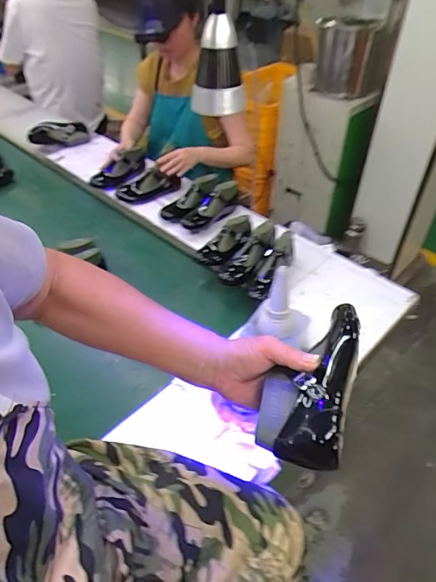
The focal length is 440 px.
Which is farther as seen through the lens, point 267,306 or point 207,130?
point 207,130

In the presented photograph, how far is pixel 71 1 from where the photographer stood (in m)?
2.271

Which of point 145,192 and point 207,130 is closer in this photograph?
point 145,192

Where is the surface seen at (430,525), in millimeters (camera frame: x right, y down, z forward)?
(674, 746, 1396)

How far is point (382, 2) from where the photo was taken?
1.770m

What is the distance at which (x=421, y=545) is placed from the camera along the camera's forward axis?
4.469 feet

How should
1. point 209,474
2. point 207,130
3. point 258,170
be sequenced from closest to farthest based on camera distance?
point 209,474, point 207,130, point 258,170

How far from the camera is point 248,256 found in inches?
43.58

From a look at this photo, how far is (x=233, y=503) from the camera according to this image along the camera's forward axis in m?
0.624

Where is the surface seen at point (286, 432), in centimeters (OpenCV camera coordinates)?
(6.7, 13.9, 42.9)

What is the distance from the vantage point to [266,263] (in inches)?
43.81

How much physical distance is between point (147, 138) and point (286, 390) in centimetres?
154.9

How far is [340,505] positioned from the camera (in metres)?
1.430

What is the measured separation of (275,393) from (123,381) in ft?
1.789

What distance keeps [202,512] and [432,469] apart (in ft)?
4.050

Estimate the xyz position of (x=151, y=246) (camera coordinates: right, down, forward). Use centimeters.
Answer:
(-19.9, -13.3, 131.2)

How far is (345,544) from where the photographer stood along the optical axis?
1354 mm

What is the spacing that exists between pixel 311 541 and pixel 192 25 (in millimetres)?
1640

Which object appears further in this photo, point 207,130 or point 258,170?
point 258,170

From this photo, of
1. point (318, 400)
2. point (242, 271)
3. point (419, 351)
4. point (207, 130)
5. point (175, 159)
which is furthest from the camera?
point (419, 351)

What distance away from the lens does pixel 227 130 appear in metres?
1.561

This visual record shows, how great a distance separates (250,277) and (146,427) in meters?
0.422

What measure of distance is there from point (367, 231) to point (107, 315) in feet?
5.713
